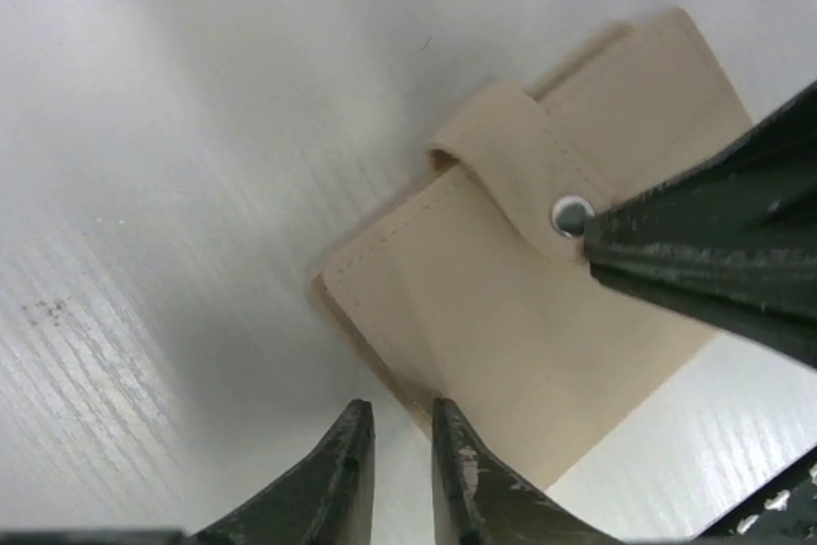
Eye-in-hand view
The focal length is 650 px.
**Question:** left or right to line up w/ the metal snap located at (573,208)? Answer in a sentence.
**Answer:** Compared with the jaws, the metal snap located at (573,208) is off to the right.

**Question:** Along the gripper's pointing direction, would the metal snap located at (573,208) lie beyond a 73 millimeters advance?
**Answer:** nope

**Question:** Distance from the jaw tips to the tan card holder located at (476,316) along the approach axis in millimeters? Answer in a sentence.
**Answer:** The remaining forward travel before the fingers are even with the tan card holder located at (476,316) is 16 millimeters.

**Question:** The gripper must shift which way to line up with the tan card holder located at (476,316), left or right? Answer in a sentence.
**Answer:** Relative to my fingers, the tan card holder located at (476,316) is on my right.

